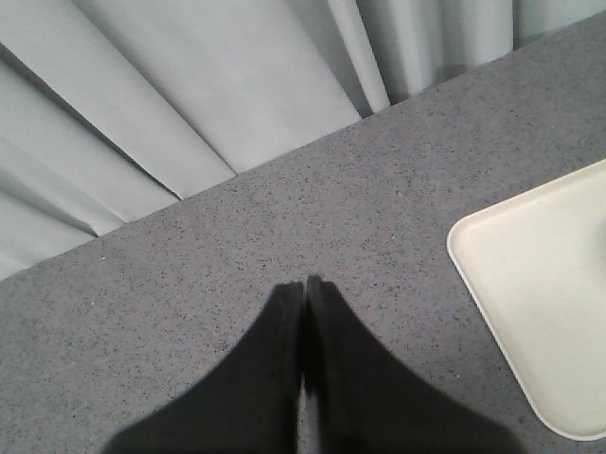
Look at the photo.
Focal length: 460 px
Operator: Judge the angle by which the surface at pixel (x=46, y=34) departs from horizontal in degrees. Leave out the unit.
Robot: 88
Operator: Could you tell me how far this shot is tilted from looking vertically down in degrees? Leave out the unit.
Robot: 37
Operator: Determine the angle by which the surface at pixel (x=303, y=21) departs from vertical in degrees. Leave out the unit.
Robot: 3
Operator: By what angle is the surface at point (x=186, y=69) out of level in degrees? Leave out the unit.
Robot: 86
